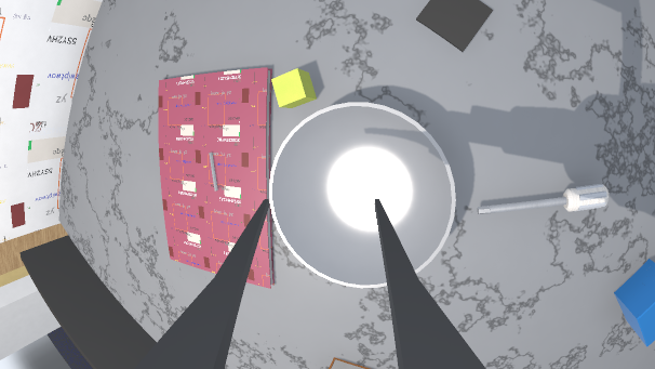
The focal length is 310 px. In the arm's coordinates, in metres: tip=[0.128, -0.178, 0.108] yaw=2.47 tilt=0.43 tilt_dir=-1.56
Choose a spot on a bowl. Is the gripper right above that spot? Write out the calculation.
Bowl: pixel (345, 186)
Where the gripper would land: (361, 172)
Gap right in the picture ≈ -0.014 m
Gap up in the picture ≈ -0.014 m
Picture right, in the arm's axes = (cos(yaw), sin(yaw)) = (cos(2.47), sin(2.47)) = (-0.783, 0.622)
Picture up, in the arm's axes = (-sin(yaw), cos(yaw)) = (-0.622, -0.783)
Move = gap right × picture right + gap up × picture up = -0.014 × (-0.783, 0.622) + (-0.014) × (-0.622, -0.783) = (0.020, 0.002) m
Goal = tip + move = (0.128, -0.178) + (0.020, 0.002) = (0.148, -0.176) m
Distance to move = √(0.020² + 0.002²) = 0.02010 m
Lined up (within 0.02 m)? 0.02010 ≥ 0.02, so no
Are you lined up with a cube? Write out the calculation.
Cube: pixel (293, 89)
Where the gripper would land: (361, 172)
Gap right in the picture ≈ -0.052 m
Gap up in the picture ≈ 0.071 m
Picture right, in the arm's axes = (cos(yaw), sin(yaw)) = (cos(2.47), sin(2.47)) = (-0.783, 0.622)
Picture up, in the arm's axes = (-sin(yaw), cos(yaw)) = (-0.622, -0.783)
Move = gap right × picture right + gap up × picture up = -0.052 × (-0.783, 0.622) + 0.071 × (-0.622, -0.783) = (-0.003, -0.088) m
Goal = tip + move = (0.128, -0.178) + (-0.003, -0.088) = (0.125, -0.266) m
Distance to move = √((-0.003)² + (-0.088)²) = 0.088 m
Lined up (within 0.02 m)? 0.088 ≥ 0.02, so no
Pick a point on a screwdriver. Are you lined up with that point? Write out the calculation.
Screwdriver: pixel (569, 199)
Where the gripper would land: (361, 172)
Gap right in the picture ≈ 0.181 m
Gap up in the picture ≈ -0.014 m
Picture right, in the arm's axes = (cos(yaw), sin(yaw)) = (cos(2.47), sin(2.47)) = (-0.783, 0.622)
Picture up, in the arm's axes = (-sin(yaw), cos(yaw)) = (-0.622, -0.783)
Move = gap right × picture right + gap up × picture up = 0.181 × (-0.783, 0.622) + (-0.014) × (-0.622, -0.783) = (-0.133, 0.124) m
Goal = tip + move = (0.128, -0.178) + (-0.133, 0.124) = (-0.005, -0.054) m
Distance to move = √((-0.133)² + 0.124²) = 0.182 m
Lined up (within 0.02 m)? 0.182 ≥ 0.02, so no
